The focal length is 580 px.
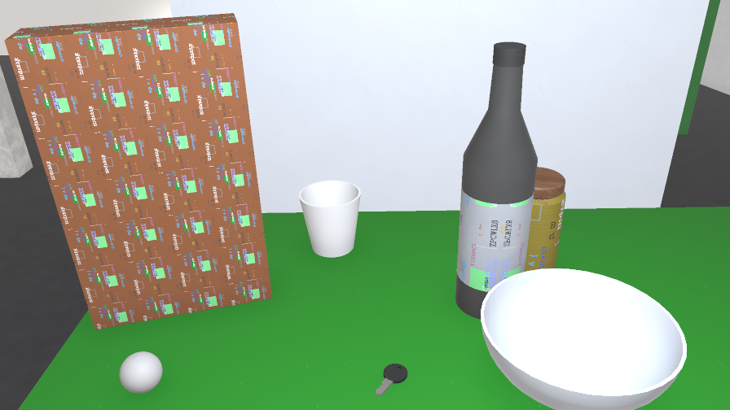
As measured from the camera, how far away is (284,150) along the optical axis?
3.737ft

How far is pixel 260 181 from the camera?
3.842 feet

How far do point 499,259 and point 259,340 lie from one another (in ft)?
0.905

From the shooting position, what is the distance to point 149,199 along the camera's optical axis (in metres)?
0.611

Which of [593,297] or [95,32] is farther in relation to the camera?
[593,297]

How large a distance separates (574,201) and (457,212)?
0.407 metres

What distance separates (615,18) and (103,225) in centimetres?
88.5

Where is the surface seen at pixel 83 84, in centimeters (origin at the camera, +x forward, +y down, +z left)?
(54.4, -11.3, 26.3)

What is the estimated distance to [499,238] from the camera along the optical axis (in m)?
0.608

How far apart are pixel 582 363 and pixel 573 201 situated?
2.106 feet

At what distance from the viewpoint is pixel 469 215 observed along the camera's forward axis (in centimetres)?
61.5

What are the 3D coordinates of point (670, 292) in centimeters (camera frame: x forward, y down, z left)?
(69.7, 10.5, -36.6)

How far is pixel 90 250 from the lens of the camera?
619mm

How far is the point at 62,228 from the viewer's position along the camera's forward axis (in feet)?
7.587

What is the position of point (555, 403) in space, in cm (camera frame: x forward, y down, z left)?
(49.7, 17.0, -16.3)

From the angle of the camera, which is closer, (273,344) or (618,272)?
(273,344)

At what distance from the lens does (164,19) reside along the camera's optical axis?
58.0cm

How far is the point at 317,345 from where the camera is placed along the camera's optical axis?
63.1cm

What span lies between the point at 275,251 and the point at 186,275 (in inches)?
6.36

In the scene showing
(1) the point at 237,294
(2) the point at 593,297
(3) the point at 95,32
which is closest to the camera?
(3) the point at 95,32

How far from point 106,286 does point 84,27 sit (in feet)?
0.905

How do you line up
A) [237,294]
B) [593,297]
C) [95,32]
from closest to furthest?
[95,32] < [593,297] < [237,294]

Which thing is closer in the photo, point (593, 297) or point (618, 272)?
point (593, 297)
